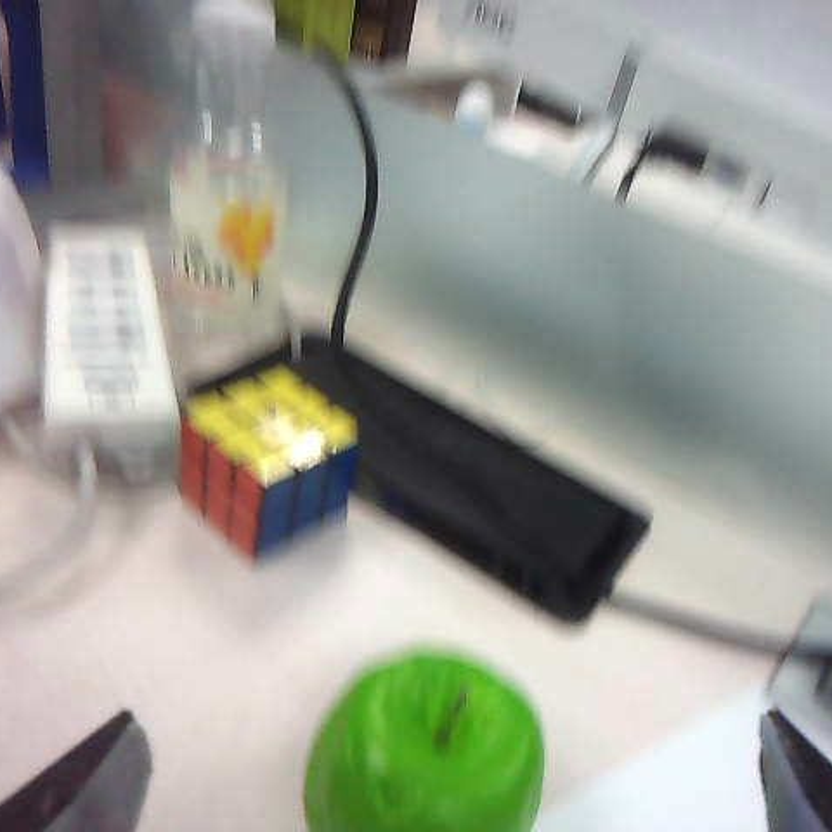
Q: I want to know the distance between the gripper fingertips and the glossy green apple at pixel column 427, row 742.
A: 16.7 centimetres
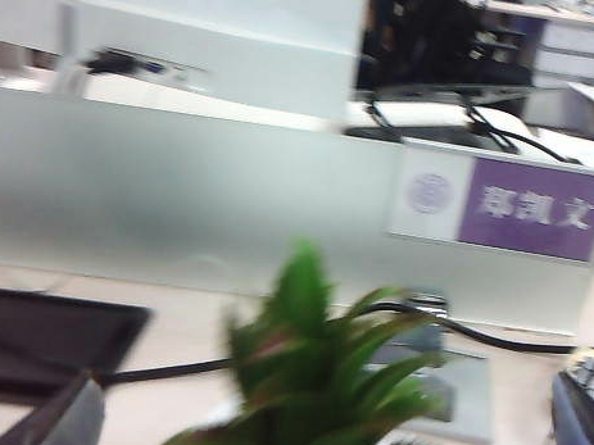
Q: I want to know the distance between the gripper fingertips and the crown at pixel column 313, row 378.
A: 8.7 centimetres
